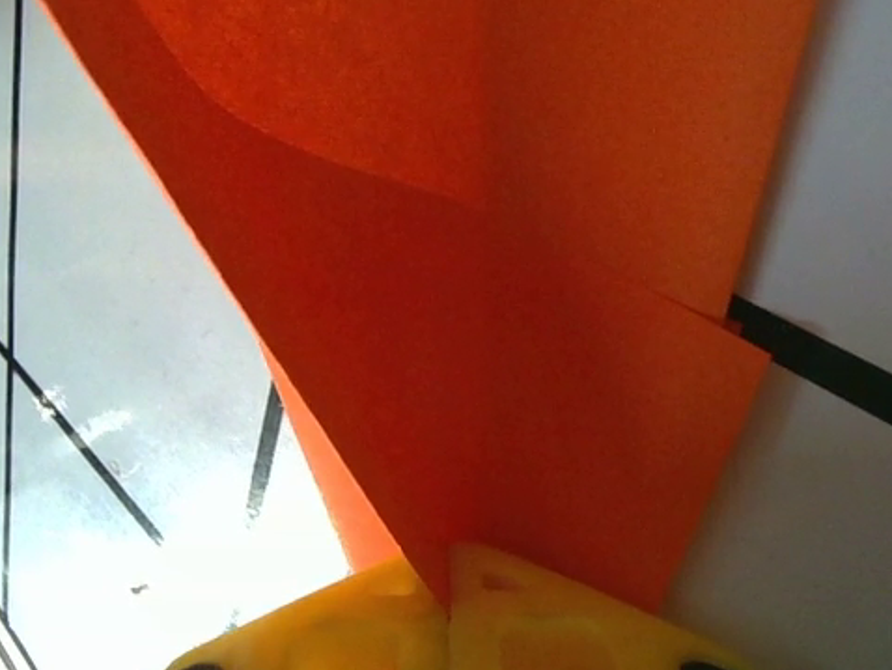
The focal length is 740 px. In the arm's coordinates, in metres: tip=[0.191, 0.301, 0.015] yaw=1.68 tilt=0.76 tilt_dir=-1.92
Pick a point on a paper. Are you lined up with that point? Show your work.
Paper: at (543, 232)
Where the gripper would land if lowered straight down: (471, 570)
Error right in the image ≈ 0.016 m
Error up in the image ≈ 0.045 m
Image right, in the arm's axes = (cos(yaw), sin(yaw)) = (cos(1.68), sin(1.68)) = (-0.109, 0.994)
Image up, in the arm's axes = (-sin(yaw), cos(yaw)) = (-0.994, -0.109)
Move = error right × image right + error up × image up = 0.016 × (-0.109, 0.994) + 0.045 × (-0.994, -0.109) = (-0.046, 0.011) m
New position = tip + move = (0.191, 0.301) + (-0.046, 0.011) = (0.145, 0.312) m
Distance to move = √((-0.046)² + 0.011²) = 0.047 m
Lined up (within 0.02 m)? 0.047 ≥ 0.02, so no
